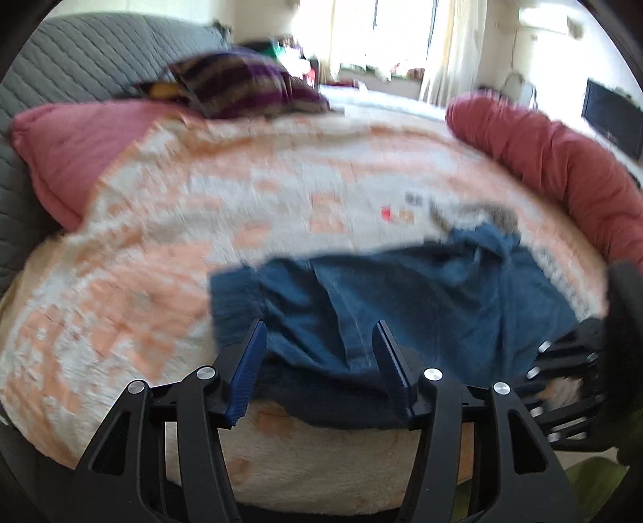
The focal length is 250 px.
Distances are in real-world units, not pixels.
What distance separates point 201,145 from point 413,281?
1.630ft

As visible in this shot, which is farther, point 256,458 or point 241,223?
point 241,223

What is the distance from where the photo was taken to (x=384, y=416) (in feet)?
0.413

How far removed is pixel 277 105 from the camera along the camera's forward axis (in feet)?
2.092

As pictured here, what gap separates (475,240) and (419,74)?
3.051 meters

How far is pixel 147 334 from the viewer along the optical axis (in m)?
0.176

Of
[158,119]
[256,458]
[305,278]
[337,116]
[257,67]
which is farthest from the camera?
[337,116]

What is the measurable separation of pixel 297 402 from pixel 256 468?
64 mm

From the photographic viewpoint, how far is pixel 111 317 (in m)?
0.174

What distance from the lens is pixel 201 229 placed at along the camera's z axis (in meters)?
0.294

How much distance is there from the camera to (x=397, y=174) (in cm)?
45.5

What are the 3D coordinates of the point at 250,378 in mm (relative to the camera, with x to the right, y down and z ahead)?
(-26, 43, 85)

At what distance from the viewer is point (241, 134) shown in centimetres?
48.6

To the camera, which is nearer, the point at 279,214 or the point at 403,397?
the point at 403,397

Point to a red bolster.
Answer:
(563, 161)

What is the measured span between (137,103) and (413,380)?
0.712 metres

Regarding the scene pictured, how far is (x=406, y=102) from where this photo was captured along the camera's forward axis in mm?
1285

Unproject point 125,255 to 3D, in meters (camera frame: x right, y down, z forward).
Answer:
(-0.249, -0.013, 0.246)
